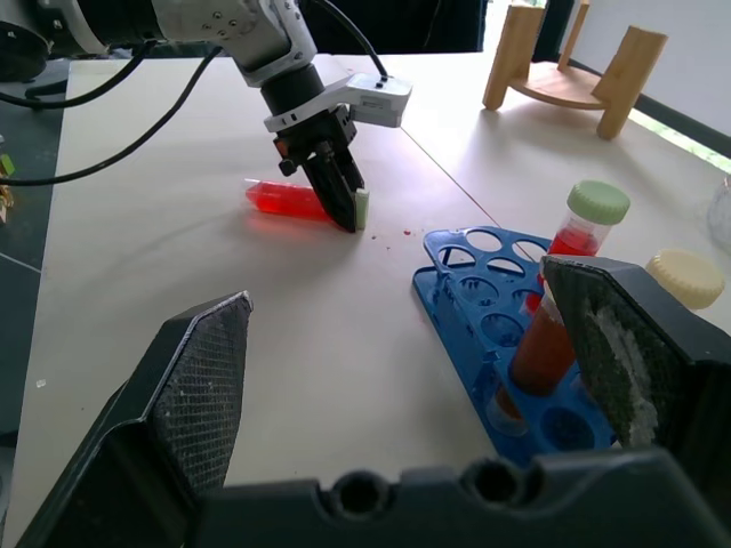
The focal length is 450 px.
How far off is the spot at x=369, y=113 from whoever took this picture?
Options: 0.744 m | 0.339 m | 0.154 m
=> 0.339 m
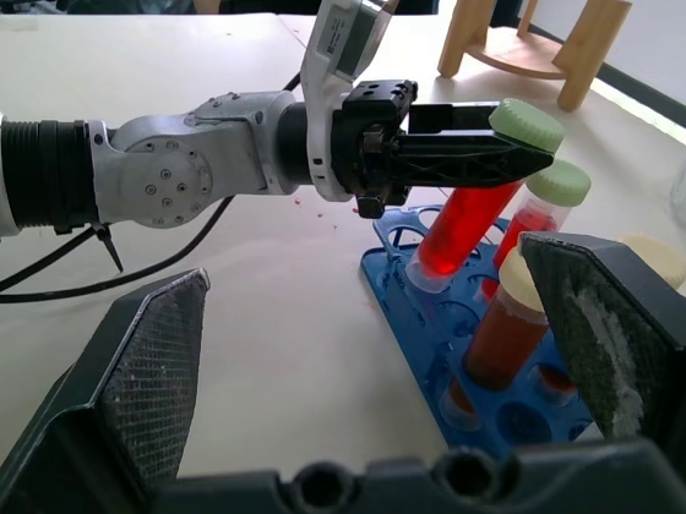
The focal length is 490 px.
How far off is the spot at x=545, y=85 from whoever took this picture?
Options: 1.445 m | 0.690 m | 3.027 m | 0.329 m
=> 0.690 m
